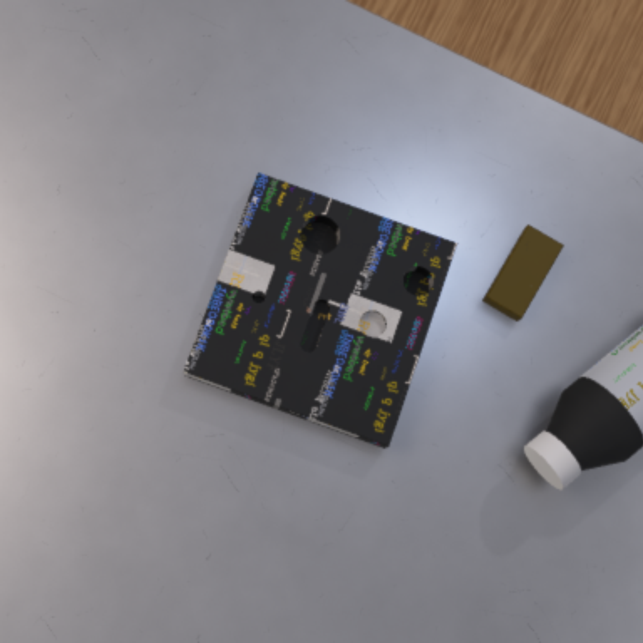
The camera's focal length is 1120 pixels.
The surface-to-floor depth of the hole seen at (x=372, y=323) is 4 mm.
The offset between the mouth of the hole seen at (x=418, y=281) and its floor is 14 mm.
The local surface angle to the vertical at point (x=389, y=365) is 90 degrees.
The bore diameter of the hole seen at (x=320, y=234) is 23 mm.
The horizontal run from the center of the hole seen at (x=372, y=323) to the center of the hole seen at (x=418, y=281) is 36 mm.
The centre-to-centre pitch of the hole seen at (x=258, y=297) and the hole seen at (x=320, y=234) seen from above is 50 mm.
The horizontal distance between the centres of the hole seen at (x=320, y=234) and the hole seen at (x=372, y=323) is 59 mm.
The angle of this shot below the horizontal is 79 degrees.
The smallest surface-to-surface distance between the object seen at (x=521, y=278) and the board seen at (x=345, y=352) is 25 mm.
